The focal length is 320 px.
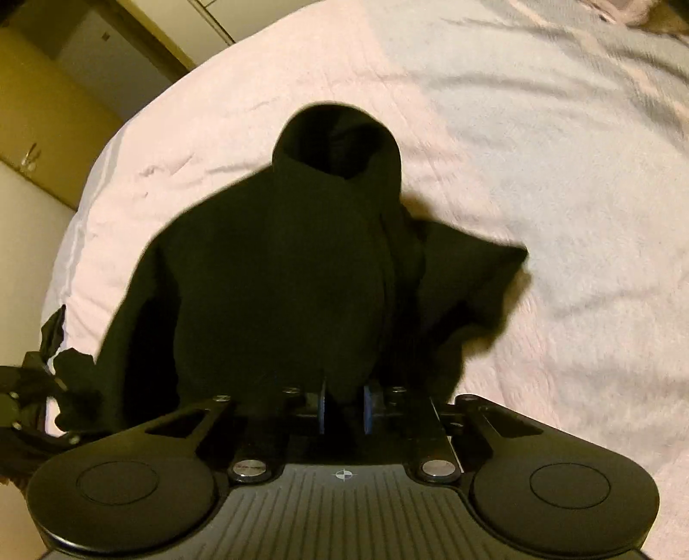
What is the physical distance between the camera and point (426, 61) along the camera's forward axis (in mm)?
238

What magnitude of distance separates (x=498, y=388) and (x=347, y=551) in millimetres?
114

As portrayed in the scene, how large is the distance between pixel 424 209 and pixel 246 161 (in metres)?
0.195

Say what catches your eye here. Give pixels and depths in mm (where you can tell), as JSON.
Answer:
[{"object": "bed cover", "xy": [538, 150], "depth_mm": 159}, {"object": "wall", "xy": [51, 107]}]

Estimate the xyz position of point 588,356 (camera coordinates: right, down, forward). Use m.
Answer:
(0.107, 0.026, 0.113)

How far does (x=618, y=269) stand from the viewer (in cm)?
11.7

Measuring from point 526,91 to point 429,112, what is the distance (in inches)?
3.28

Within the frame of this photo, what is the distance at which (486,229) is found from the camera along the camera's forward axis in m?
0.157

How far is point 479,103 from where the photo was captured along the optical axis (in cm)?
19.2

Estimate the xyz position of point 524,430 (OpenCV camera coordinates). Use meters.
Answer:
(0.044, 0.033, 0.067)

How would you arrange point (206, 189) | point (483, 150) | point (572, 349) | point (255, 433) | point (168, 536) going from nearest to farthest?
point (168, 536) → point (255, 433) → point (572, 349) → point (483, 150) → point (206, 189)

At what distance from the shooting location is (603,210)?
0.425 ft

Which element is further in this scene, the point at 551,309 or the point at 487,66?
the point at 487,66

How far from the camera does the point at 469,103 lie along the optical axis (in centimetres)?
19.6

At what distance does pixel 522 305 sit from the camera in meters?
0.134

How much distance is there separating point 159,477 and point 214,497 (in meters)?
0.013

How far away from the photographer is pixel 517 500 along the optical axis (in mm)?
43

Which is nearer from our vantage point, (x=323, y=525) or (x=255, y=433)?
(x=323, y=525)
